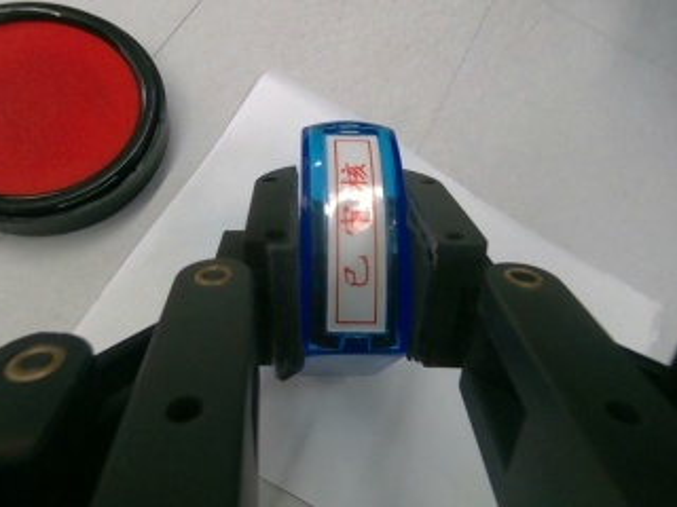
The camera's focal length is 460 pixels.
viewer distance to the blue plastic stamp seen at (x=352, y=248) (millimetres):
94
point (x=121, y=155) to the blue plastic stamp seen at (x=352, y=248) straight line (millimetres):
71
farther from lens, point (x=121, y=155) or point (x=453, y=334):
point (x=121, y=155)
